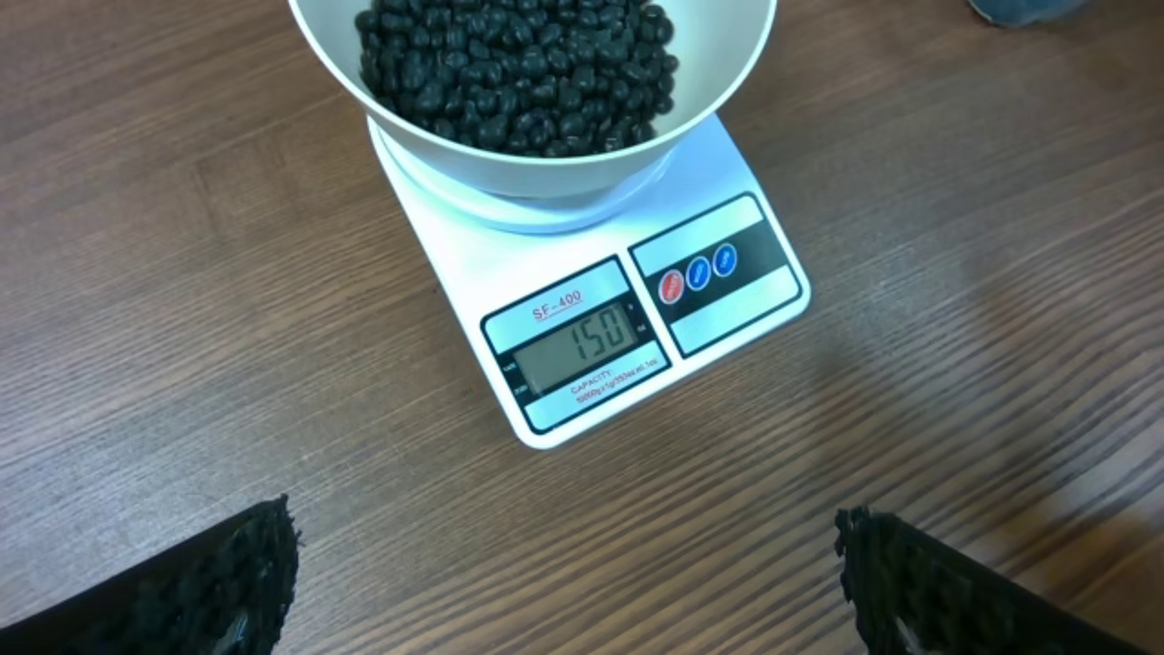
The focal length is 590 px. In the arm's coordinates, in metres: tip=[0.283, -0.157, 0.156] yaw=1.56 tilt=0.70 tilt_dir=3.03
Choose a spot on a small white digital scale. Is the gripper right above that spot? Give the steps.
Small white digital scale: at (604, 308)
Where the gripper would land: (548, 495)
Offset right in the picture ~ 0.022 m
Offset up in the picture ~ 0.079 m
Picture right, in the arm's axes = (cos(yaw), sin(yaw)) = (cos(1.56), sin(1.56)) = (0.011, 1.000)
Picture up, in the arm's axes = (-sin(yaw), cos(yaw)) = (-1.000, 0.011)
Move = offset right * picture right + offset up * picture up = 0.022 * (0.011, 1.000) + 0.079 * (-1.000, 0.011) = (-0.079, 0.023) m
New position = tip + move = (0.283, -0.157) + (-0.079, 0.023) = (0.204, -0.134) m
Distance to move = sqrt((-0.079)**2 + 0.023**2) = 0.082 m
Lined up (within 0.02 m)? 0.082 >= 0.02, so no
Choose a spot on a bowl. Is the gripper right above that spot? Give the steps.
Bowl: at (721, 28)
Where the gripper would land: (548, 495)
Offset right in the picture ~ 0.062 m
Offset up in the picture ~ 0.182 m
Picture right, in the arm's axes = (cos(yaw), sin(yaw)) = (cos(1.56), sin(1.56)) = (0.011, 1.000)
Picture up, in the arm's axes = (-sin(yaw), cos(yaw)) = (-1.000, 0.011)
Move = offset right * picture right + offset up * picture up = 0.062 * (0.011, 1.000) + 0.182 * (-1.000, 0.011) = (-0.181, 0.064) m
New position = tip + move = (0.283, -0.157) + (-0.181, 0.064) = (0.102, -0.093) m
Distance to move = sqrt((-0.181)**2 + 0.064**2) = 0.192 m
Lined up (within 0.02 m)? 0.192 >= 0.02, so no
